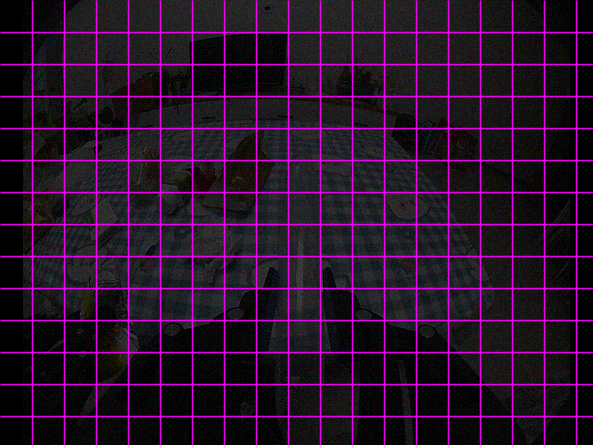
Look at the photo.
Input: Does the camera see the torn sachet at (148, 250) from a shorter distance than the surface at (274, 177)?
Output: yep
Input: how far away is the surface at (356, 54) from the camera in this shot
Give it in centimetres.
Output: about 119.9 cm
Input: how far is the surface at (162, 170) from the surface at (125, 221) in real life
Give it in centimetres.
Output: about 11.3 cm
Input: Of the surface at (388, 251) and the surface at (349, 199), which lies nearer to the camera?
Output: the surface at (388, 251)
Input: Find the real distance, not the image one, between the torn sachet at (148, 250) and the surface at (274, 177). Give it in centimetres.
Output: about 24.7 cm
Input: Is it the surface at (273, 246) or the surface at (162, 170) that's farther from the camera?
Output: the surface at (162, 170)
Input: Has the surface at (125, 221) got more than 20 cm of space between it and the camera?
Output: yep
